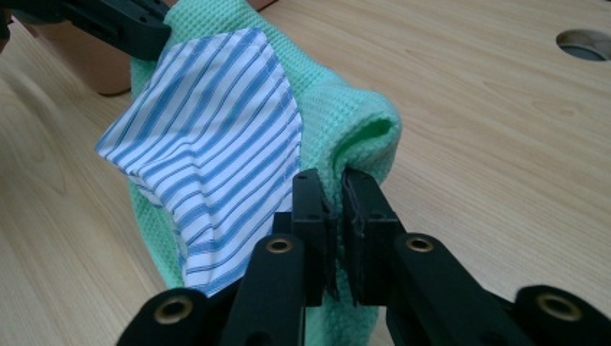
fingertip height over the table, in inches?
3.4
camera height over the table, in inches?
7.1
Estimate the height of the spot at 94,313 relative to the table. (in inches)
0.0
